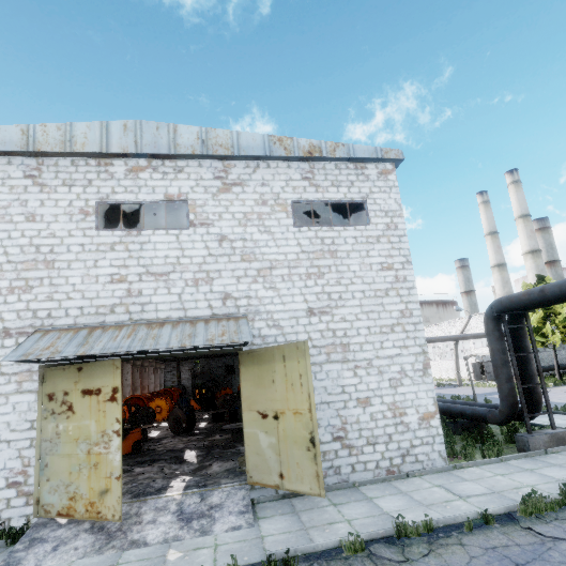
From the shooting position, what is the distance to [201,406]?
32635mm

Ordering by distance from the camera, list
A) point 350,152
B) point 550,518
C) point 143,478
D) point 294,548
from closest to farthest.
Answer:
1. point 294,548
2. point 550,518
3. point 143,478
4. point 350,152

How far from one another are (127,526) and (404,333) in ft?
32.2

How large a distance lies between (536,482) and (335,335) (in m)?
6.63

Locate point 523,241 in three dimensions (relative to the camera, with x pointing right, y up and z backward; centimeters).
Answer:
(3946, 675, -5641)

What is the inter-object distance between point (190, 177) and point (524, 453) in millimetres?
14430

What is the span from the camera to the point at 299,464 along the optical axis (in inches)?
340

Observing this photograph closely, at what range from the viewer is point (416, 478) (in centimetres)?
990

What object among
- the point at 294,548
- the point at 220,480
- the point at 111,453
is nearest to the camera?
the point at 294,548

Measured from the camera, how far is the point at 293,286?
11.6m

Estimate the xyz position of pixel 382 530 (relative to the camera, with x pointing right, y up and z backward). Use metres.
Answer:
(2.05, -5.09, -6.76)

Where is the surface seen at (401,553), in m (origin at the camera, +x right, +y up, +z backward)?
(2.21, -5.05, -6.10)

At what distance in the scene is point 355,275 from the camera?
12060 mm

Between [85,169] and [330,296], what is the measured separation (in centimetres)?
909

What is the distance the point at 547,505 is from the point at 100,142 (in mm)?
15565

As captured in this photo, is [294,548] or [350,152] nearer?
[294,548]

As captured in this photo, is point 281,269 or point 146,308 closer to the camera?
point 146,308

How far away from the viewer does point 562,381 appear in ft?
97.7

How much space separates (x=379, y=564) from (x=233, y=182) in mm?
11193

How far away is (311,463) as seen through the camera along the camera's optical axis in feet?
27.5

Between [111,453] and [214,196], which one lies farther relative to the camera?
[214,196]

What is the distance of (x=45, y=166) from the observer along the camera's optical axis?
11.2 meters

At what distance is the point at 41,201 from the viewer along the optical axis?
10.9 meters
